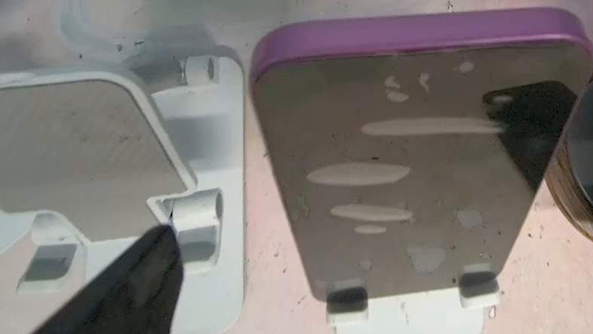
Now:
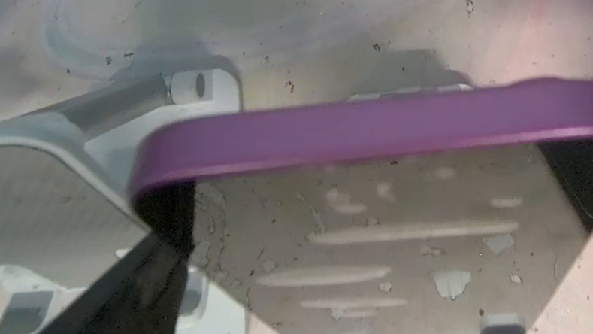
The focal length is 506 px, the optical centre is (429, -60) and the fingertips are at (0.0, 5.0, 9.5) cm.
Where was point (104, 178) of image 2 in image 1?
[161, 121]
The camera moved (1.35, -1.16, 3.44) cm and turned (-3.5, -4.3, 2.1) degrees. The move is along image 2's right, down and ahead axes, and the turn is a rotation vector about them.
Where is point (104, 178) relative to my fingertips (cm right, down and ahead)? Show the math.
Same point in image 1: (161, 121)
Lens distortion: small
With the camera's turn undone = (161, 121) rotated by (3.5, 4.3, -2.1) degrees = (218, 90)
Disparity in x = 218 − 104 = 114 px
Pixels from centre = 218 − 429 = -211 px
Depth = (focal length × move right − pixels from centre × move ahead) ÷ disparity = (506 × 1.35 − (-211) × 3.44) ÷ 114 = (683.1 − (-725.84)) ÷ 114 = 1408.94 ÷ 114 = 12.4 cm
Right of the camera ≈ -8.0 cm
Down from the camera ≈ 5.4 cm
Offset = (right, down, depth) − fingertips = (-8.0, 5.4, 12.4) − (0.0, 5.0, 9.5) = (-8.0, 0.4, 2.9) cm
Is that point where the fingertips would close? no
